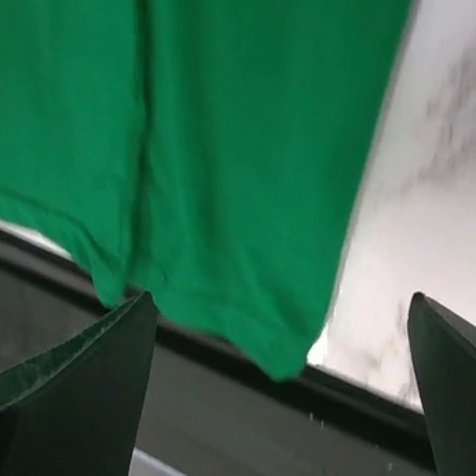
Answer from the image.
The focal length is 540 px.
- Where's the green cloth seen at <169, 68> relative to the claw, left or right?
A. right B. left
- B.
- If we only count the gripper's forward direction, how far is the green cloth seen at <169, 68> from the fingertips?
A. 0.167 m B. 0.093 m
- B.
